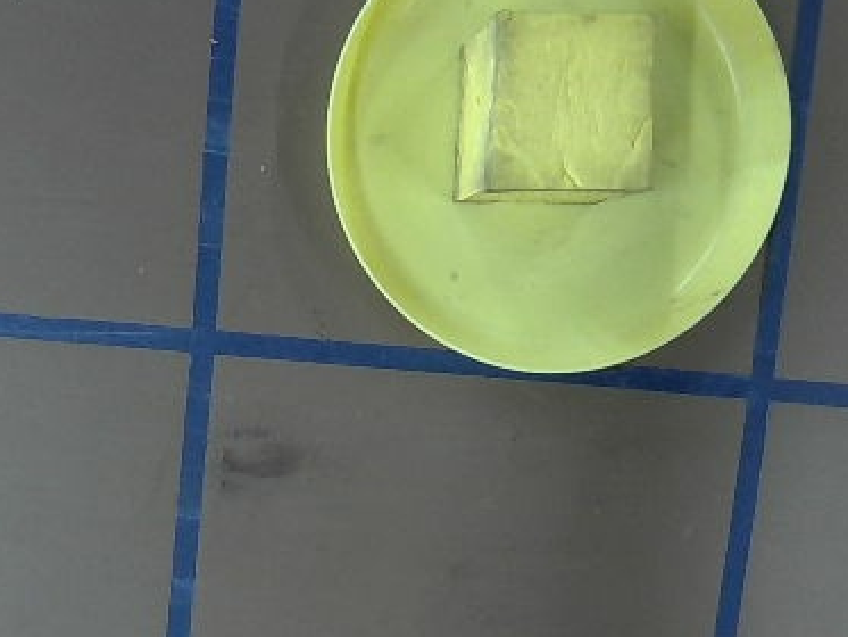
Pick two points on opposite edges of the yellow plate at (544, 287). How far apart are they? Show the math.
Physical size ≈ 18.2 cm
Opposite edges: (328, 133), (787, 133)
Size in pixels = 787 − 328 = 459 px
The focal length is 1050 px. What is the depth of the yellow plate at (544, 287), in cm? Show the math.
Depth = focal length × physical size ÷ size in pixels = 1050 × 18.2 ÷ 459 = 41.6 cm
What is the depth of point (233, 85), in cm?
42.1
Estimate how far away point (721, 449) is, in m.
0.448
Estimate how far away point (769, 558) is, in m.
0.455
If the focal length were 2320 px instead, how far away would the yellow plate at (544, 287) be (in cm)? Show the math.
Depth = focal length × physical size ÷ size in pixels = 2320 × 18.2 ÷ 459 = 92.0 cm
